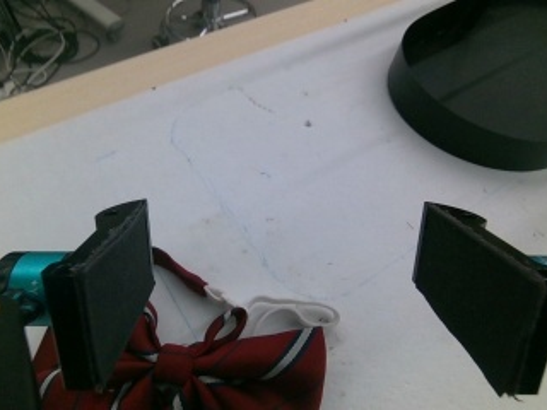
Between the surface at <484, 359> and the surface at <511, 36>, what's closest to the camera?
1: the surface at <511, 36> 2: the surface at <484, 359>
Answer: 2
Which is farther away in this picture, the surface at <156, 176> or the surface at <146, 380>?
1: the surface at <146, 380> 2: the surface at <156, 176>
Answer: 2
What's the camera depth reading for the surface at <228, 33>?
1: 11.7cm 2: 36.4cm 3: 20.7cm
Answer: 2
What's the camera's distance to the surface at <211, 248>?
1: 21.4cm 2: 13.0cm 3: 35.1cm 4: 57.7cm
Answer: 1
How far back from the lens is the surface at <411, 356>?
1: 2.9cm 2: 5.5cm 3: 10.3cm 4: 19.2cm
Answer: 4
